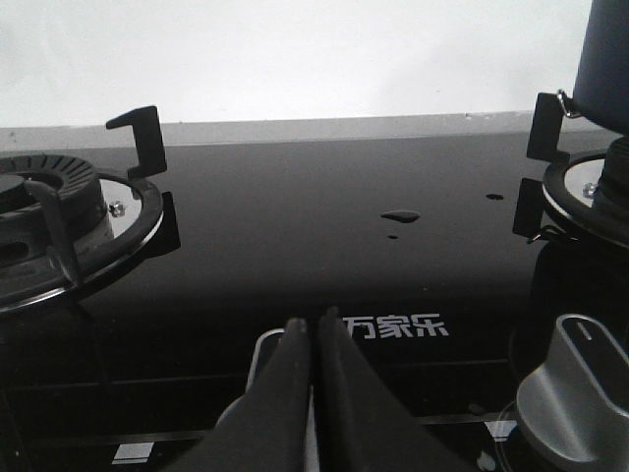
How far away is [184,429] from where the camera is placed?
179 mm

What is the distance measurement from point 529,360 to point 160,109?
1.486ft

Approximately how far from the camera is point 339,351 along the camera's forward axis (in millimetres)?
84

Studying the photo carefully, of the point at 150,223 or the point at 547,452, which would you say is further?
the point at 150,223

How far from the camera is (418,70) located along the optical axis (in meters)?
0.523

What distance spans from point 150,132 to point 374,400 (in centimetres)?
32.2

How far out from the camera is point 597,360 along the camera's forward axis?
15.0 cm

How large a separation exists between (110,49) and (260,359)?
0.447 m

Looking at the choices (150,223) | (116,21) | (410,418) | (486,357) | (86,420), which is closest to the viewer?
(410,418)

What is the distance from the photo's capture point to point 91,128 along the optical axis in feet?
1.728

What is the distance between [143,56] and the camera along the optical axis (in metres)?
0.505

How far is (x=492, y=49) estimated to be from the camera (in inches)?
20.31

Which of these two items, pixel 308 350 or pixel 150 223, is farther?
pixel 150 223

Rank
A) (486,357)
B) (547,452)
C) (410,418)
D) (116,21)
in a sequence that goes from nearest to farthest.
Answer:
(410,418) → (547,452) → (486,357) → (116,21)

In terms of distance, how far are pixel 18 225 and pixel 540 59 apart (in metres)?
0.507

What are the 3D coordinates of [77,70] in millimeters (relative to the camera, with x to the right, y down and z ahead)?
(-248, -152, 510)

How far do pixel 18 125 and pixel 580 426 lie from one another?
58.4 cm

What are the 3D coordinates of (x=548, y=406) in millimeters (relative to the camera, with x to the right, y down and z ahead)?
(76, 61, 158)

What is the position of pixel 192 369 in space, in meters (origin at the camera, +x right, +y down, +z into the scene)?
(-0.052, 0.064, 0.205)

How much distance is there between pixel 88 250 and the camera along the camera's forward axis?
27.4 cm

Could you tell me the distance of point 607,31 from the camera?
0.890 ft

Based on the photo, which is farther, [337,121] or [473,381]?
[337,121]

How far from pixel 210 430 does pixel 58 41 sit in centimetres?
46.5
